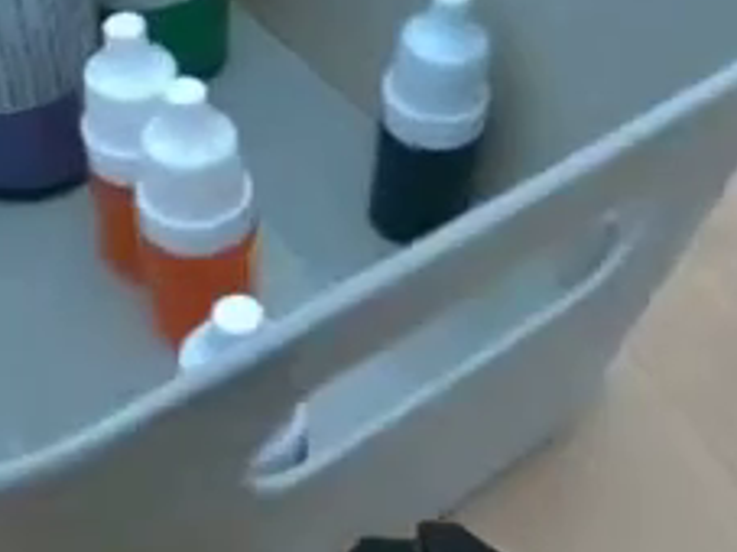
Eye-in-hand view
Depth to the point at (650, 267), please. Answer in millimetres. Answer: 153 millimetres
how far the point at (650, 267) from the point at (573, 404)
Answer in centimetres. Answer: 3.1 centimetres
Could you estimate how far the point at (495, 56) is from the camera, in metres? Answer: 0.190 metres
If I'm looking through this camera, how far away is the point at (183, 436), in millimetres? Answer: 96 millimetres
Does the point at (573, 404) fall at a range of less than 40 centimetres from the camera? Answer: yes
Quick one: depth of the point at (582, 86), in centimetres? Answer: 17.6 centimetres
